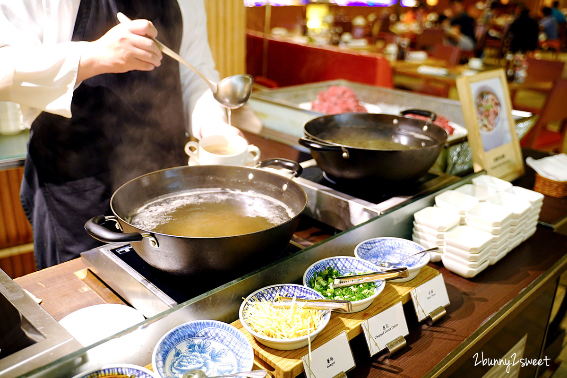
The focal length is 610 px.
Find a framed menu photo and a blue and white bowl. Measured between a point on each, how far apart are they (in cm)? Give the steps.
Framed menu photo: pixel (490, 124), depth ≈ 164.2 cm
Blue and white bowl: pixel (283, 292), depth ≈ 101.5 cm
Gap in the image plane ≈ 66.0 cm
Depth gap = 164.2 - 101.5 = 62.7 cm
Straight-line distance = √(gap in the image plane² + depth gap²) = √(66.0² + 62.7²) = 91.0 cm
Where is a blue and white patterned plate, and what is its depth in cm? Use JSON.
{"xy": [346, 270], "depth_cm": 110.5}
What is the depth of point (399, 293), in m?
1.079
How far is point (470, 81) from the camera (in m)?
1.601
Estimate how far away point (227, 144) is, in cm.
129.0
